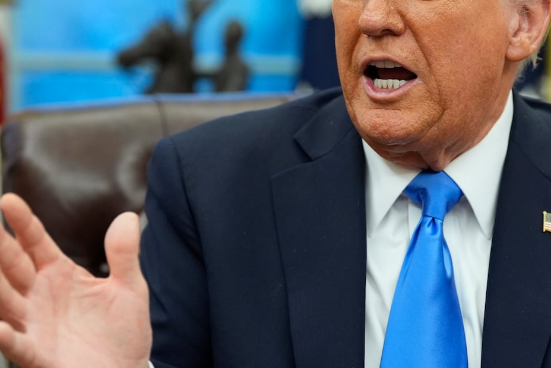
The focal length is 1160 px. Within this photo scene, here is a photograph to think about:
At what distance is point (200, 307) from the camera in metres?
1.71

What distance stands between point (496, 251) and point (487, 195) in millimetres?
111

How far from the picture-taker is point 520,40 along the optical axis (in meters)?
1.79

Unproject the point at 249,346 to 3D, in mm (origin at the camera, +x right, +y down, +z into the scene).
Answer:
(-36, 230, 1655)

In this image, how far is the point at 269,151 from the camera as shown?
1.82 meters

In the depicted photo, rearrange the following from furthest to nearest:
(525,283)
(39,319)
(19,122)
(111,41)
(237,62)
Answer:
(111,41)
(237,62)
(19,122)
(525,283)
(39,319)

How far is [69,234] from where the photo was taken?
1.96 m

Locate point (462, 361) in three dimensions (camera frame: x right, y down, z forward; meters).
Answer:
(0.26, 0.24, 1.59)

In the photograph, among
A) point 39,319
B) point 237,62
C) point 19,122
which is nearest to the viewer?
point 39,319

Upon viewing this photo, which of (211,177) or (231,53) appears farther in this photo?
(231,53)

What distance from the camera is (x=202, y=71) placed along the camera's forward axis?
3.15 m

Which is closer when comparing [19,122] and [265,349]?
[265,349]

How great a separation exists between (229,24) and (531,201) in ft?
5.54

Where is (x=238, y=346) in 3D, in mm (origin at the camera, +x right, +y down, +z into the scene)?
(-52, 230, 1659)

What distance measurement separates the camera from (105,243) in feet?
4.40

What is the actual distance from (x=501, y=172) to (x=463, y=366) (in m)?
0.34

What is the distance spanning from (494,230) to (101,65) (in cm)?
228

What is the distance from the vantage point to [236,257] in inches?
67.4

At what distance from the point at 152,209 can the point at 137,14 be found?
6.80 ft

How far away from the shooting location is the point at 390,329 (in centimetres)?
162

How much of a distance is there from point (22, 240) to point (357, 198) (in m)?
0.59

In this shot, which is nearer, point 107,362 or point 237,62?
point 107,362

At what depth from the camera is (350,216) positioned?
67.3 inches
